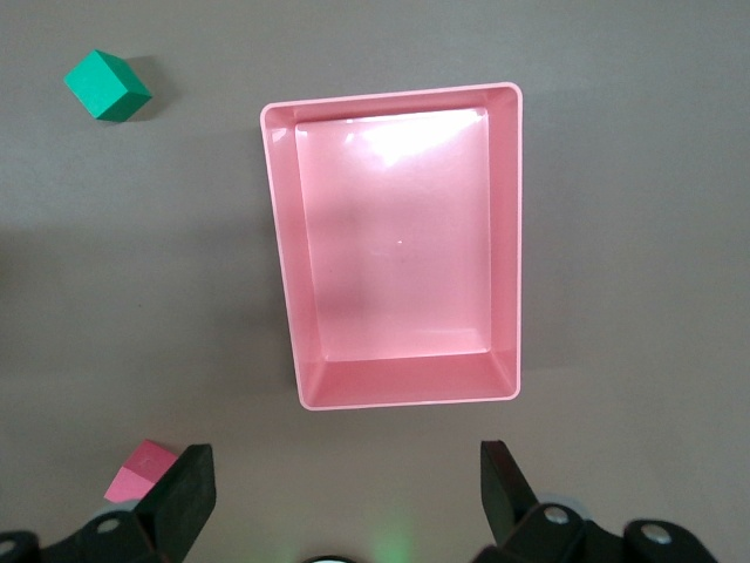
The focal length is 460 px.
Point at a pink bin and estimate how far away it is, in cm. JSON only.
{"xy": [506, 235], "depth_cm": 48.1}
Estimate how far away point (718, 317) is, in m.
0.561
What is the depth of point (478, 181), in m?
0.524
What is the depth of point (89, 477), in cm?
66.4
